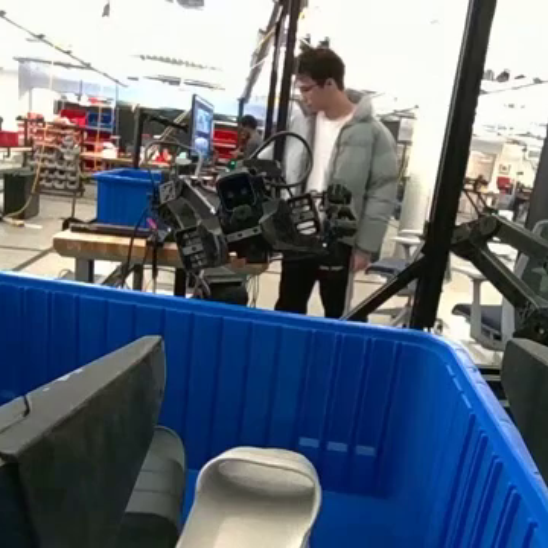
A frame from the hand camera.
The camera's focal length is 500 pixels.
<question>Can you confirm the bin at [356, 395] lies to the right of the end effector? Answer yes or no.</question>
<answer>Yes</answer>
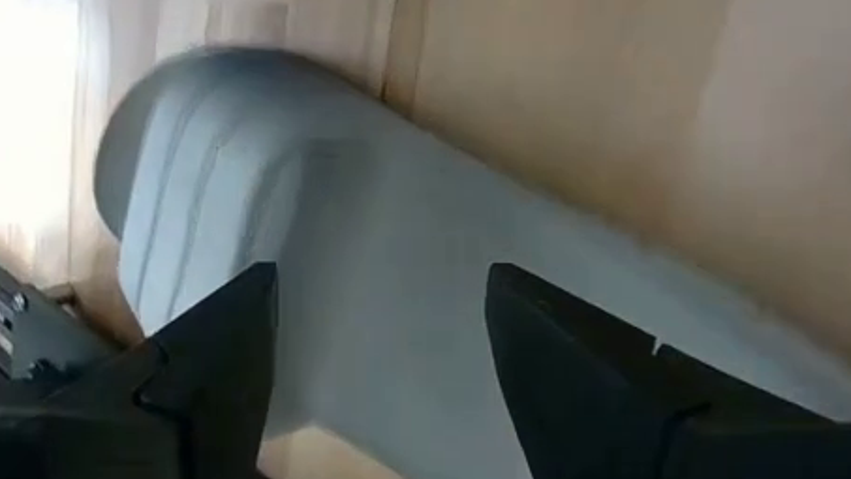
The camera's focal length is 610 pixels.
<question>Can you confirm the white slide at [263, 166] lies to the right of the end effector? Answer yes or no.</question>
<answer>No</answer>
